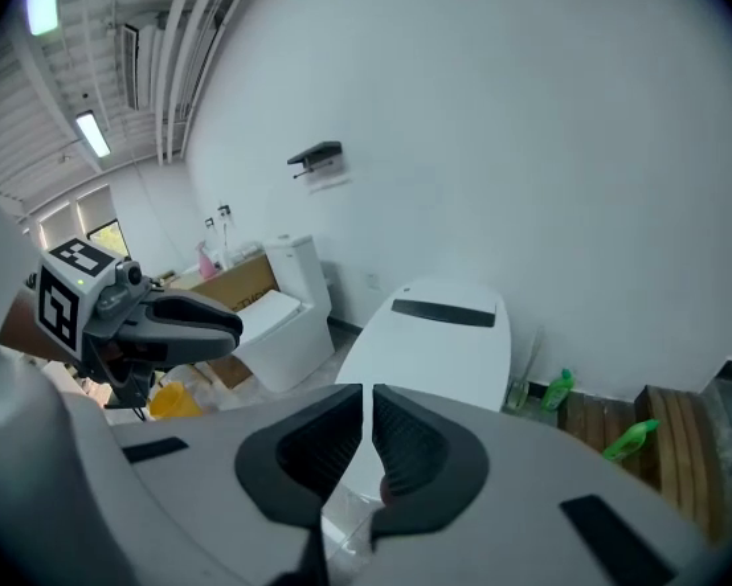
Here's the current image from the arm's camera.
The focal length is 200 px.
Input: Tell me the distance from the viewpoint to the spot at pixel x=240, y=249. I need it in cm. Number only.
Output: 127.1
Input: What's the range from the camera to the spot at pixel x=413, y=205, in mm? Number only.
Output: 679
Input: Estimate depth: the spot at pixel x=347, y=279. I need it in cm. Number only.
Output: 112.9
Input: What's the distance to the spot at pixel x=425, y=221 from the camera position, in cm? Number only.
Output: 68.0
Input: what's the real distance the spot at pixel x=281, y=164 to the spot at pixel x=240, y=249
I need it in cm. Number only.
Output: 64.5
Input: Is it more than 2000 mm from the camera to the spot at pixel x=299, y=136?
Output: nope
